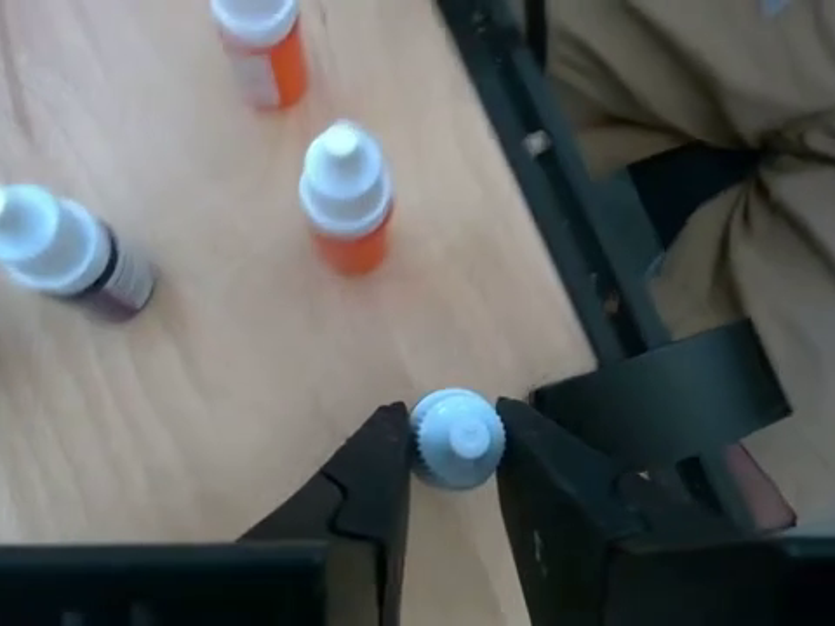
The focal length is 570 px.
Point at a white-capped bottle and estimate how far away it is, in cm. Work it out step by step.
Position in the image: (63, 254)
Edges: (40, 291), (79, 204)
Size in the image = √((79 − 40)² + (291 − 204)²) = 95 px
Real size ≈ 1.8 cm
Distance = focal length × real size ÷ size in the image = 570 × 1.8 ÷ 95 = 10.8 cm
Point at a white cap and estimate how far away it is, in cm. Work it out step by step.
Position in the image: (345, 176)
Edges: (301, 179), (388, 179)
Size in the image = 388 − 301 = 87 px
Real size ≈ 1.6 cm
Distance = focal length × real size ÷ size in the image = 570 × 1.6 ÷ 87 = 10.5 cm
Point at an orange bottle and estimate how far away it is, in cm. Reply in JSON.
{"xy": [260, 25], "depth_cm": 11.8}
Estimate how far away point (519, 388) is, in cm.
13.5
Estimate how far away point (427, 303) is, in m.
0.138
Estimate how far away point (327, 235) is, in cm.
11.5
